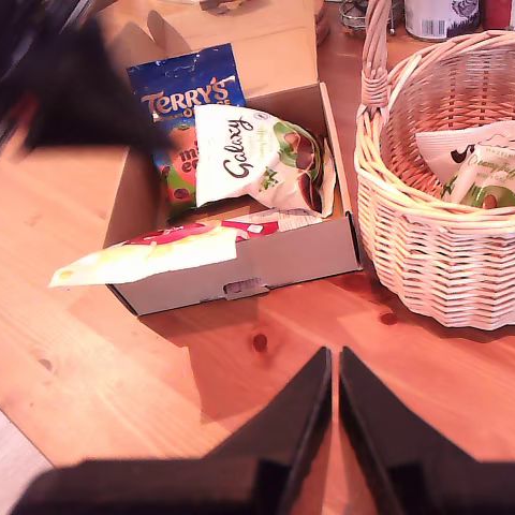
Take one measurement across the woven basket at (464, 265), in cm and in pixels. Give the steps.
Real size ≈ 22.9 cm
Opposite edges: (495, 327), (513, 32)
Size in the image = √((513 - 495)² + (327 - 32)²) = 296 px
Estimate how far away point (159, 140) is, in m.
0.28
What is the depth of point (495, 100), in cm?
41.9
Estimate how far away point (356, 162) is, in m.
0.31
